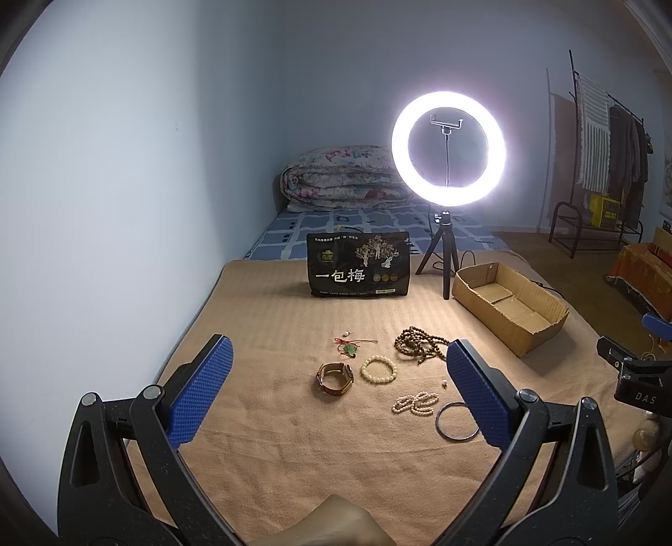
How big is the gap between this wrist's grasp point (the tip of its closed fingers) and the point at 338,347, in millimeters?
349

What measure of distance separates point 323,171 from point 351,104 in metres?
0.638

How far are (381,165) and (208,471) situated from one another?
51.13 inches

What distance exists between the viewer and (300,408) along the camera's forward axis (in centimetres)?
34.4

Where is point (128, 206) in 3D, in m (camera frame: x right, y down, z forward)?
(-0.365, -0.104, 0.335)

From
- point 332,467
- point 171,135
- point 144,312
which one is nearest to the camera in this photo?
point 332,467

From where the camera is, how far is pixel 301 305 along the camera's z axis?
0.584 metres

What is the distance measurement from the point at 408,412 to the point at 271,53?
5.385 feet

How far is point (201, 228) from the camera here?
0.603 metres

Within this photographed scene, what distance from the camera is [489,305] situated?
17.47 inches

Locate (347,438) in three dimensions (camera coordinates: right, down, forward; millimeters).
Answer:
(15, 237, 297)

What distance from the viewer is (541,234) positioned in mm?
1803

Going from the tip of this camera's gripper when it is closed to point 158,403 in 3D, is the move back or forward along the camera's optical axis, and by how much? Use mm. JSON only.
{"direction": "back", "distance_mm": 70}

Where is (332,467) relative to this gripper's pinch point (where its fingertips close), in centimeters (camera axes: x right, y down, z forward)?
(-0.6, 22.4, 12.7)

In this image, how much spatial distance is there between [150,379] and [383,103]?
1798mm

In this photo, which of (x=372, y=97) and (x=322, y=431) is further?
(x=372, y=97)

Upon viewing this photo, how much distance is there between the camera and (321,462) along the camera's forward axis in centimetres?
26.5

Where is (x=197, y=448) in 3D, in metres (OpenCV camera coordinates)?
(-0.201, 0.265, 0.262)

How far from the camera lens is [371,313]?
550 mm

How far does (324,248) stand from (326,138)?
126.3cm

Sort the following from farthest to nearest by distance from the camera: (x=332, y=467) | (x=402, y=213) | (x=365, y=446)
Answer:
(x=402, y=213) → (x=365, y=446) → (x=332, y=467)

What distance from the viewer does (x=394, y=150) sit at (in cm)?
50.5

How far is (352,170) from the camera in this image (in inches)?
48.46

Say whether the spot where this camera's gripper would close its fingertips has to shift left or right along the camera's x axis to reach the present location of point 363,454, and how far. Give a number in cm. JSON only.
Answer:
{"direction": "right", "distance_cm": 3.6}

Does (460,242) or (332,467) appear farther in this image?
(460,242)

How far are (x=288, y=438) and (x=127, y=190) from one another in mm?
477

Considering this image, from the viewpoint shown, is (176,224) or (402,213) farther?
(402,213)
